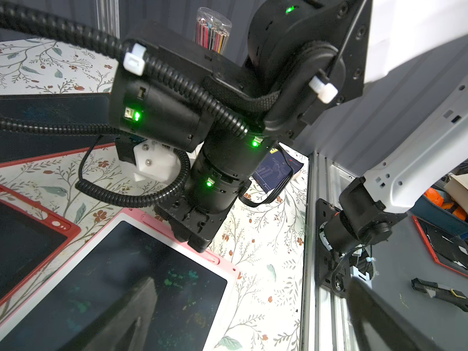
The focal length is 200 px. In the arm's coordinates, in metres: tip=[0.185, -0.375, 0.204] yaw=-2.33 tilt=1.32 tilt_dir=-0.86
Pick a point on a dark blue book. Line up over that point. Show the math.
Dark blue book: at (275, 170)
Going straight down, the gripper lands: below the image
Gap right in the image ≈ 0.134 m
Gap up in the image ≈ 0.313 m
Image right, in the arm's axes = (cos(yaw), sin(yaw)) = (cos(-2.33), sin(-2.33)) = (-0.688, -0.725)
Image up, in the arm's axes = (-sin(yaw), cos(yaw)) = (0.725, -0.688)
Move = gap right × image right + gap up × image up = 0.134 × (-0.688, -0.725) + 0.313 × (0.725, -0.688) = (0.135, -0.312) m
New position = tip + move = (0.185, -0.375) + (0.135, -0.312) = (0.320, -0.687) m
Distance to move = √(0.135² + (-0.312)²) = 0.340 m
Lined up to begin with (within 0.02 m)? 0.340 ≥ 0.02, so no
